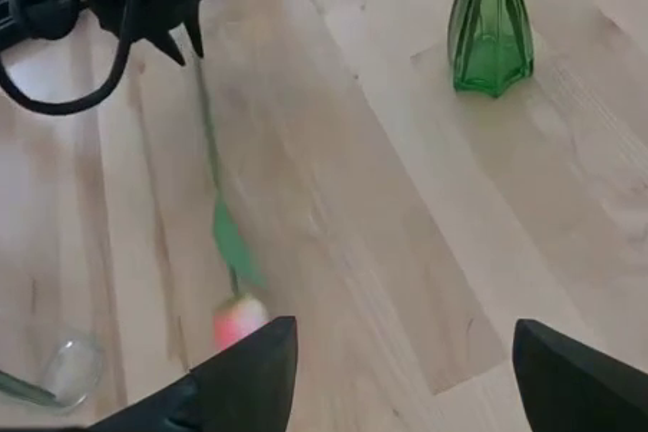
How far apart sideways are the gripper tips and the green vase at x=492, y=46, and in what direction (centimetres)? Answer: About 7.8 centimeters to the right, I think.
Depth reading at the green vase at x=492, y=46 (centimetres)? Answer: Close to 32.8 centimeters.
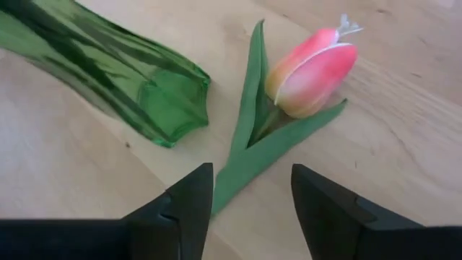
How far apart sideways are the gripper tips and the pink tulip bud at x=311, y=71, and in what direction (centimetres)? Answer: About 2.6 centimeters to the right, I think.
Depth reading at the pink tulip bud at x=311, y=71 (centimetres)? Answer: Close to 10.7 centimeters.
